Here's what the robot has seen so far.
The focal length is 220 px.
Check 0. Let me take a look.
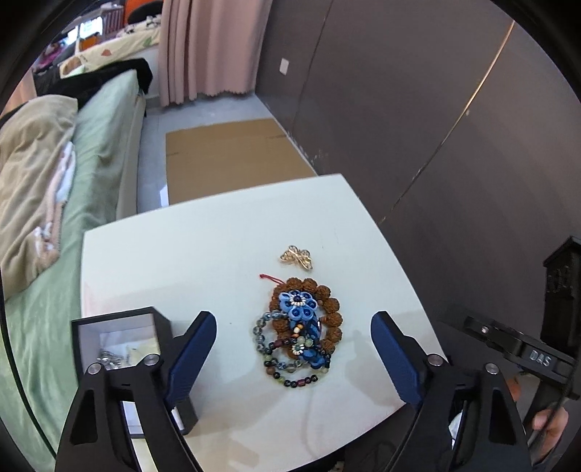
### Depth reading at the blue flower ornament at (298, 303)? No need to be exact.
~0.21 meters

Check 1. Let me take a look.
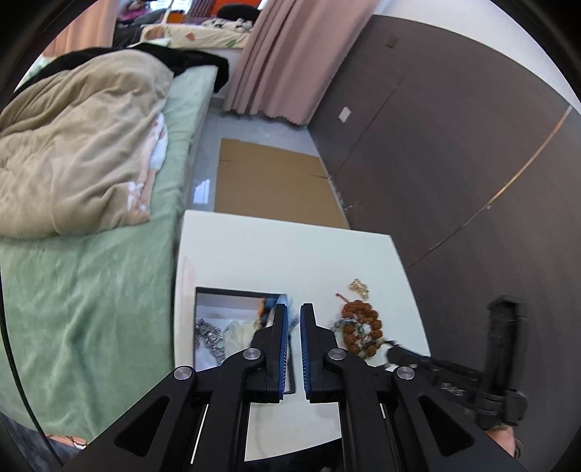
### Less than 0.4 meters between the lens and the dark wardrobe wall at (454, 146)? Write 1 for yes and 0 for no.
0

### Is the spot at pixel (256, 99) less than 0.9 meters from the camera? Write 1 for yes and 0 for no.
0

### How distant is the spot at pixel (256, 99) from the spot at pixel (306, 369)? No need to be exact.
~1.67 meters

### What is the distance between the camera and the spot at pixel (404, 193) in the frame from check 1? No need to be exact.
~0.83 meters

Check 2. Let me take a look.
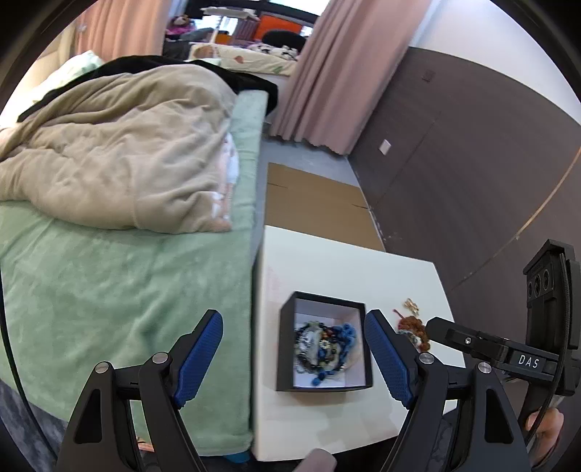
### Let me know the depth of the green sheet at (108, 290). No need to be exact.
~0.22 meters

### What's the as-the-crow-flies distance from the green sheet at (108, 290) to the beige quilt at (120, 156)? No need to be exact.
~0.24 meters

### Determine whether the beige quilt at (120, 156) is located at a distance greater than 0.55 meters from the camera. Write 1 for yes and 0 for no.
0

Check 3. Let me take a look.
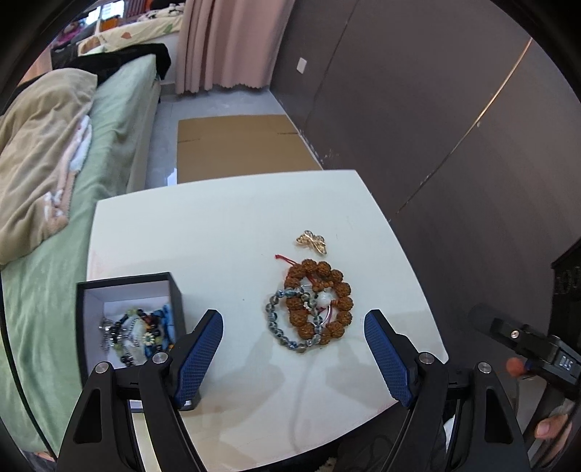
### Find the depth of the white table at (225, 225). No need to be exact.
~0.27 meters

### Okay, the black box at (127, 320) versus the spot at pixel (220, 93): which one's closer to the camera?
The black box at (127, 320)

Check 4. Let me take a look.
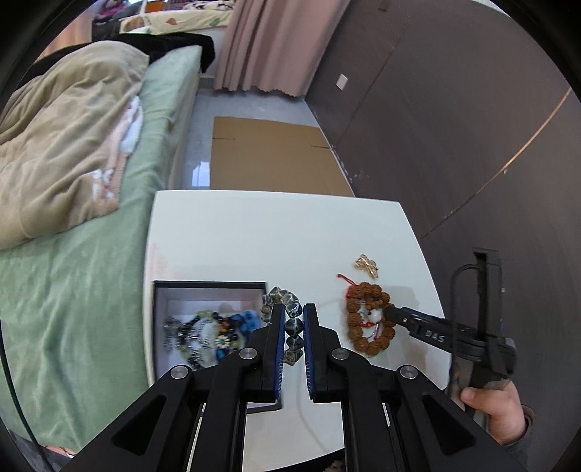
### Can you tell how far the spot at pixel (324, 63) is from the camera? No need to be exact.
~1.14 meters

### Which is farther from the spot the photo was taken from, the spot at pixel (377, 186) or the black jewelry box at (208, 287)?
The spot at pixel (377, 186)

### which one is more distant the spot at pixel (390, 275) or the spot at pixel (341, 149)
The spot at pixel (341, 149)

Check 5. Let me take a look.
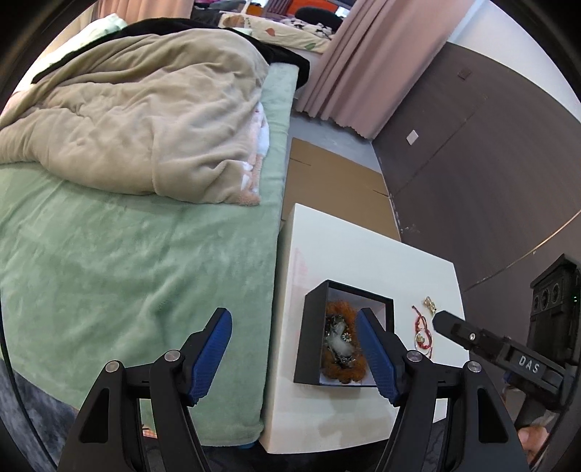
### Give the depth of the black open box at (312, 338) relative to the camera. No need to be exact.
~0.23 meters

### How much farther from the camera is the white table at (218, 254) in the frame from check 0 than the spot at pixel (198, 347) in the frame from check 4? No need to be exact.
0.06 meters

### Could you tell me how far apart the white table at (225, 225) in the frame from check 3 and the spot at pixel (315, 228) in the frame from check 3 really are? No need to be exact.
~0.12 meters

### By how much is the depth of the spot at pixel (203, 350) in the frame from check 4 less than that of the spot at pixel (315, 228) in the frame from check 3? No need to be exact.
0.10 meters

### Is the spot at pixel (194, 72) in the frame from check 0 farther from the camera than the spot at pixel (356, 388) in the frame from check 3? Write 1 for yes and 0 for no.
1

